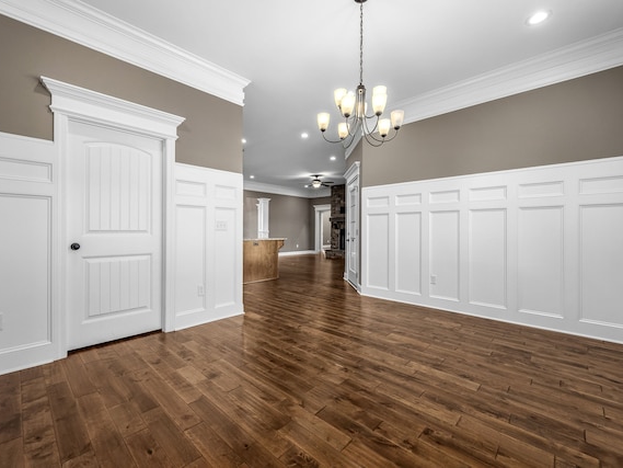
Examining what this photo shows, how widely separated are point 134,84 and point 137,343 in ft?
8.17

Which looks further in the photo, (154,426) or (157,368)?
(157,368)

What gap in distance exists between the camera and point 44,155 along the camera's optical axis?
2.18 metres

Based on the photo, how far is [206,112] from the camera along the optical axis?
323cm

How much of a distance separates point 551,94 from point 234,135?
3.60m

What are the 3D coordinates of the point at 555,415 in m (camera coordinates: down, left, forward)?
(1.07, -1.42, 1.74)

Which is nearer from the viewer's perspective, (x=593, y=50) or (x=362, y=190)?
(x=593, y=50)

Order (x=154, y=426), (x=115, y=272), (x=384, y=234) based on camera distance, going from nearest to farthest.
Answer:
(x=154, y=426) < (x=115, y=272) < (x=384, y=234)

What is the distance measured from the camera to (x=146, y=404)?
1.70 meters

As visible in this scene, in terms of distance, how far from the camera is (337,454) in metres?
1.37

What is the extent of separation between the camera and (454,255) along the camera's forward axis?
12.8 feet

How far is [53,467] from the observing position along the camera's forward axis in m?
1.22

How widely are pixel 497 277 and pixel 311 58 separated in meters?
3.36

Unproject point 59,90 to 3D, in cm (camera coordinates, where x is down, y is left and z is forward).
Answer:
(-117, 206, 222)

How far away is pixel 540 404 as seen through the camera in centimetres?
184

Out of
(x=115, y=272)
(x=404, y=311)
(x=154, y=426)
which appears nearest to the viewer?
(x=154, y=426)

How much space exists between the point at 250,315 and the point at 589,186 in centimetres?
397

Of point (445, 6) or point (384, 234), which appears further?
point (384, 234)

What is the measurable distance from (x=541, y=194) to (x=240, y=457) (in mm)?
3810

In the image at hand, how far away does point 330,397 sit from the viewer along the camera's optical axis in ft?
6.03

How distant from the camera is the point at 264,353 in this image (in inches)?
97.3

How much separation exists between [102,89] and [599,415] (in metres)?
4.37

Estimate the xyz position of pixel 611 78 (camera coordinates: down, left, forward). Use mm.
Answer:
(-1532, -2944, 2944)
